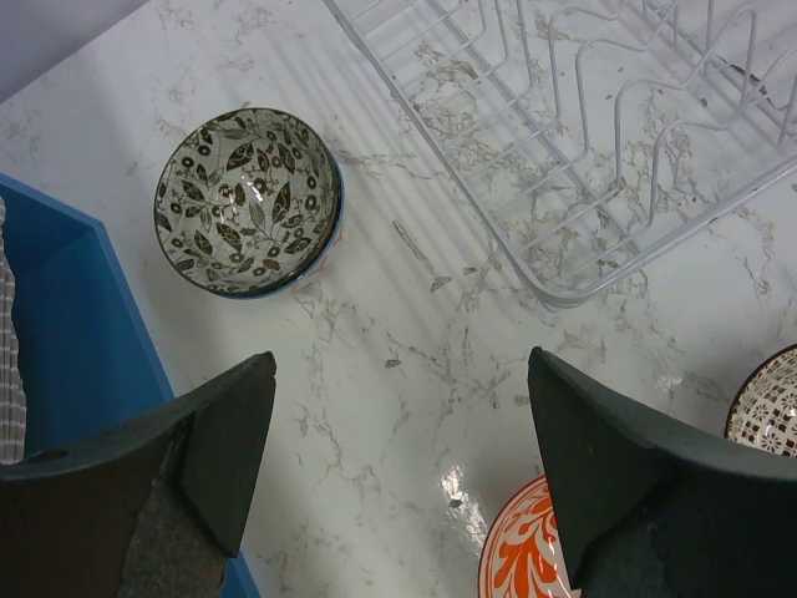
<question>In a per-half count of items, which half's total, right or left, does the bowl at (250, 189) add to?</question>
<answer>left</answer>
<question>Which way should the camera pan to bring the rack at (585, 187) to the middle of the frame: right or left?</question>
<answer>right</answer>
